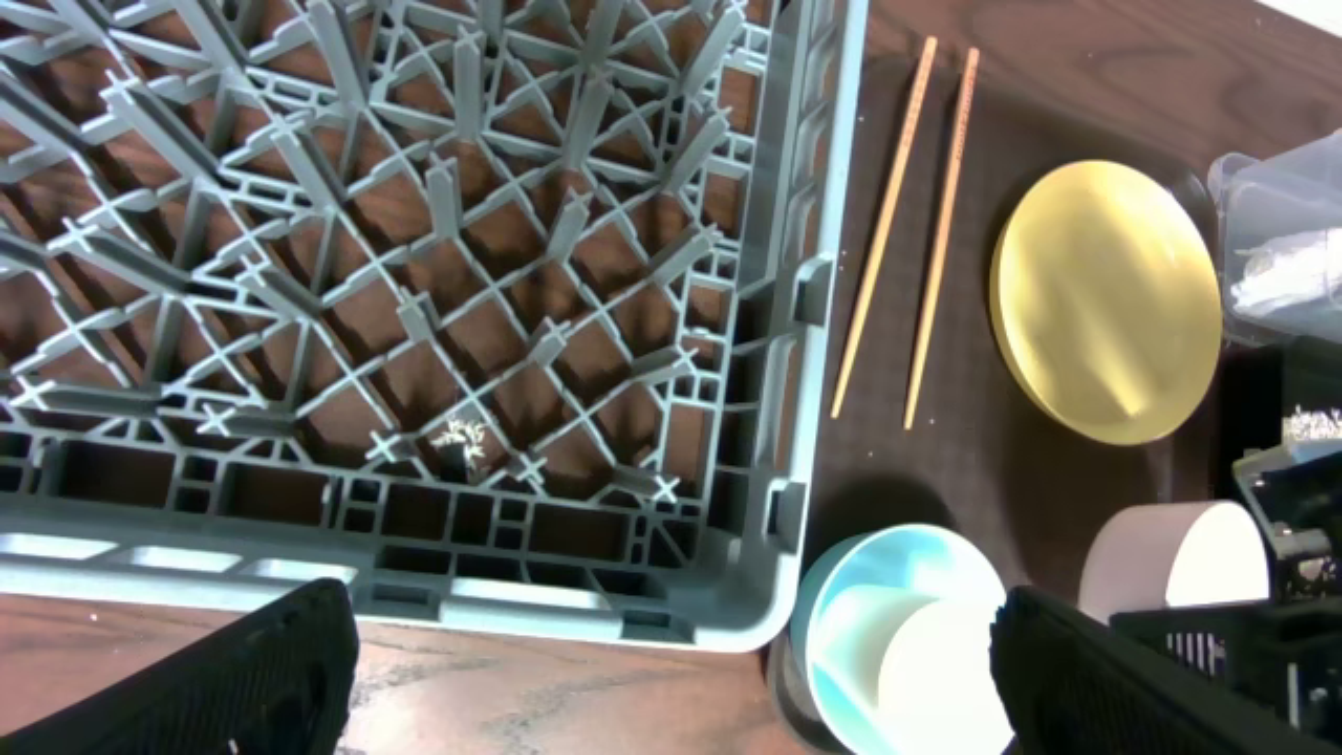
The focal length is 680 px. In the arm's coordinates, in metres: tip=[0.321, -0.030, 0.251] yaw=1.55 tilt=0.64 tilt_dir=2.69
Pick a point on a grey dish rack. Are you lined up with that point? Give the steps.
Grey dish rack: pixel (183, 500)
Going straight down, the gripper lands at: (519, 505)
Error right in the image ≈ -0.141 m
Error up in the image ≈ 0.002 m
Image right, in the arm's axes = (cos(yaw), sin(yaw)) = (cos(1.55), sin(1.55)) = (0.021, 1.000)
Image up, in the arm's axes = (-sin(yaw), cos(yaw)) = (-1.000, 0.021)
Move = error right × image right + error up × image up = -0.141 × (0.021, 1.000) + 0.002 × (-1.000, 0.021) = (-0.005, -0.141) m
Goal = tip + move = (0.321, -0.030) + (-0.005, -0.141) = (0.316, -0.171) m
Distance to move = √((-0.005)² + (-0.141)²) = 0.141 m
Lined up (within 0.02 m)? 0.141 ≥ 0.02, so no
